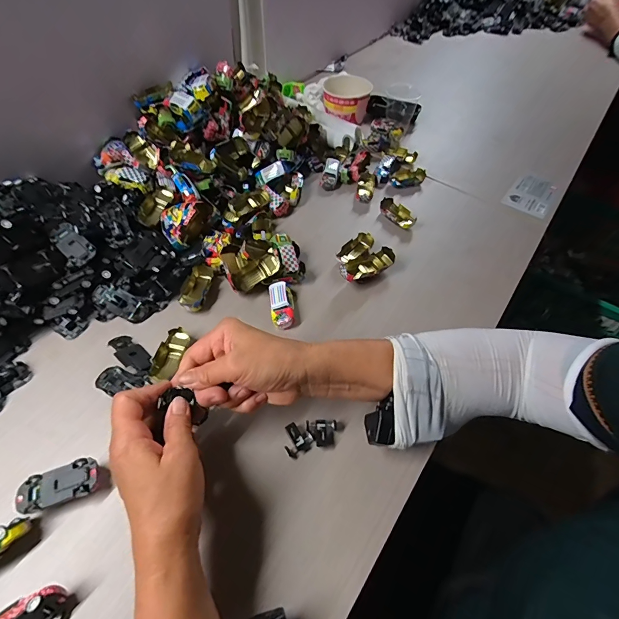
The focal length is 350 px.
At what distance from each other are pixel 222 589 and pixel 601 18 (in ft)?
3.213

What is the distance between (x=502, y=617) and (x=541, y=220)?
499mm

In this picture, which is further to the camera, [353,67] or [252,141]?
[353,67]

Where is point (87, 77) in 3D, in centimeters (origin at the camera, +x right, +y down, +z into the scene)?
(-34.0, -35.4, 54.2)

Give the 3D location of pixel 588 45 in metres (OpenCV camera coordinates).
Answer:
(0.507, -0.480, 0.643)

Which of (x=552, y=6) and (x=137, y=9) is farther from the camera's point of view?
(x=552, y=6)

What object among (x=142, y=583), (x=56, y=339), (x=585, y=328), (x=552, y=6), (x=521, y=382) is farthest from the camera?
(x=585, y=328)

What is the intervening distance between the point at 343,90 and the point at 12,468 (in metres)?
0.746

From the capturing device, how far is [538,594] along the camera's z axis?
0.710 feet

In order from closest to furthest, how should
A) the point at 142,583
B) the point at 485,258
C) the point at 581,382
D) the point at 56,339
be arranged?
the point at 142,583
the point at 581,382
the point at 56,339
the point at 485,258

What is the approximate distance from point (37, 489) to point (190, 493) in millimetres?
165

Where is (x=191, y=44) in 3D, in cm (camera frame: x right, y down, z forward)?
(-19.6, -43.9, 58.7)

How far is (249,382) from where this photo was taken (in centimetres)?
29.0

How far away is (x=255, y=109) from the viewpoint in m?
0.550

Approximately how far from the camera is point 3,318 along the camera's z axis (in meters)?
0.383

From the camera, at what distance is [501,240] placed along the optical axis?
526mm

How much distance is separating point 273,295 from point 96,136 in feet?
1.278

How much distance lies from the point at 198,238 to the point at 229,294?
0.094 m

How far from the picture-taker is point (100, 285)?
0.424m

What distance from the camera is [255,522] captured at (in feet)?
1.030

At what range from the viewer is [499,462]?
1.522 ft

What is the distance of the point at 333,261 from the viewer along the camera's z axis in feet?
1.589

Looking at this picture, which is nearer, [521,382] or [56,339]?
[521,382]
